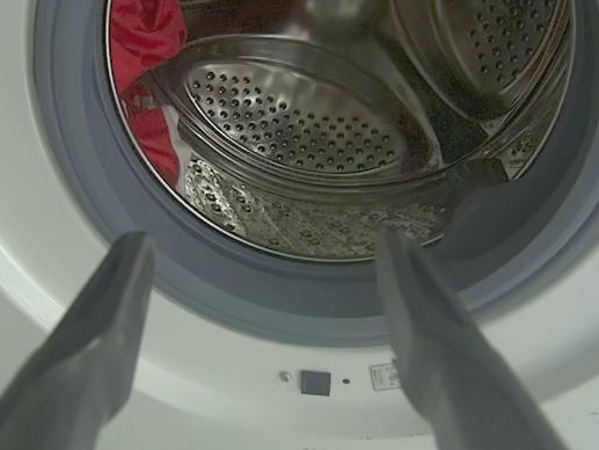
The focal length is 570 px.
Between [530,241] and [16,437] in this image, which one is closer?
[16,437]

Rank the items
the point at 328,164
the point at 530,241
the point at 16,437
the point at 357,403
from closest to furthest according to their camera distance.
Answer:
the point at 16,437
the point at 530,241
the point at 357,403
the point at 328,164

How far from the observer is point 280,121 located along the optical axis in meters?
0.745

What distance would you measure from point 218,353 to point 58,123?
0.201 meters

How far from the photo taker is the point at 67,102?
33.5 centimetres

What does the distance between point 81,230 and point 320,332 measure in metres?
0.179

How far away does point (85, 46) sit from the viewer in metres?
0.324

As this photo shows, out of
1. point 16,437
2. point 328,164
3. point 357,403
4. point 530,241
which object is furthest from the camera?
point 328,164

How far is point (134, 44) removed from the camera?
443 millimetres

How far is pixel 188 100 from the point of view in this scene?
73.5cm

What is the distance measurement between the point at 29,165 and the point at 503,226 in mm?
315

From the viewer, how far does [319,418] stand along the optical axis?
444 mm

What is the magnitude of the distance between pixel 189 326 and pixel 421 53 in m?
0.432

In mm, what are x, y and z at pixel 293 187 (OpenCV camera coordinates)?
(-9, -51, 788)

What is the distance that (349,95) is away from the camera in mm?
717

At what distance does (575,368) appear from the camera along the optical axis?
38.8 centimetres

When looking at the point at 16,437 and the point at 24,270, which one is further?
the point at 24,270

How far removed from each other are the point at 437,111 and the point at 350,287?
363 millimetres

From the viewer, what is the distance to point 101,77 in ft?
1.247

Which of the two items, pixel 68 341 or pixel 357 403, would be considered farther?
pixel 357 403

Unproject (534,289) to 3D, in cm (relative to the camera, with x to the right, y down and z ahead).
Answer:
(14.9, 4.1, 37.0)

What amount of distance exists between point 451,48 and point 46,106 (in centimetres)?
47.7

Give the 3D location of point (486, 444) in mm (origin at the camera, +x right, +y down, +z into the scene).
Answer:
(22, 26, 70)
